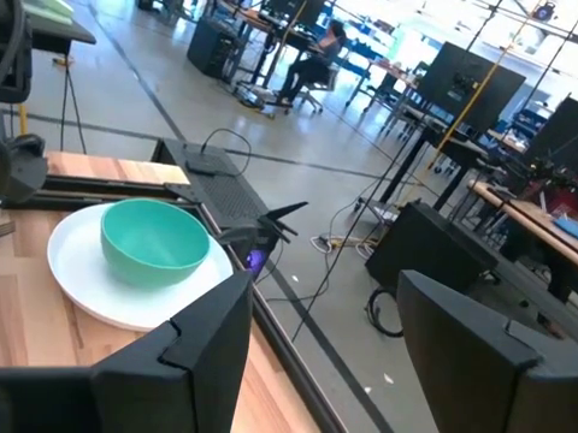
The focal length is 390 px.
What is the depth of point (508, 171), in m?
2.782
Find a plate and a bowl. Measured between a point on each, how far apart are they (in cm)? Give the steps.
Plate: pixel (130, 307), depth ≈ 50.0 cm
Bowl: pixel (154, 238), depth ≈ 60.2 cm
Difference in the image plane ≈ 8.3 cm
Depth difference = 60.2 - 50.0 = 10.2 cm
Total distance = √(difference in the image plane² + depth difference²) = √(8.3² + 10.2²) = 13.2 cm
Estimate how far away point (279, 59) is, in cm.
495.5
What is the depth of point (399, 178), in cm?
331.4
